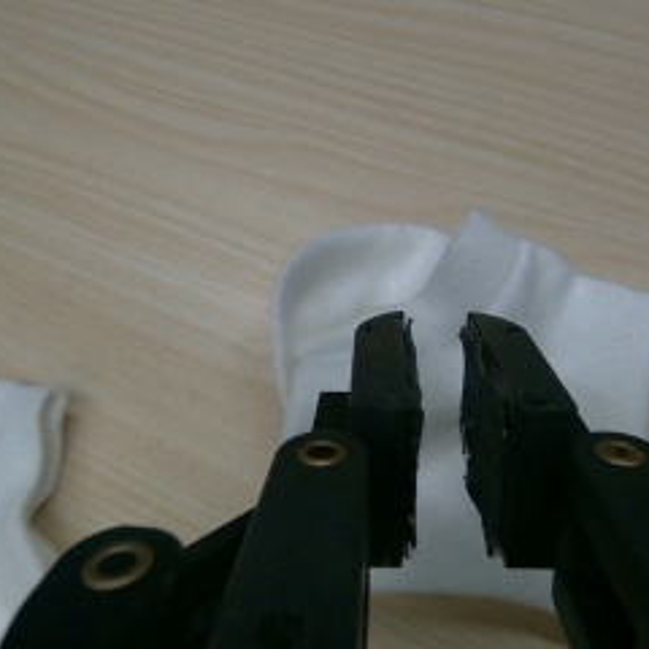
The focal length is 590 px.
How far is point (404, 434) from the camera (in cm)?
7.3
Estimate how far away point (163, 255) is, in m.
0.178
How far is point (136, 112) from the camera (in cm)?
20.9
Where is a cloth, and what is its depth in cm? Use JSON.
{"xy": [369, 271], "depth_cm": 15.6}
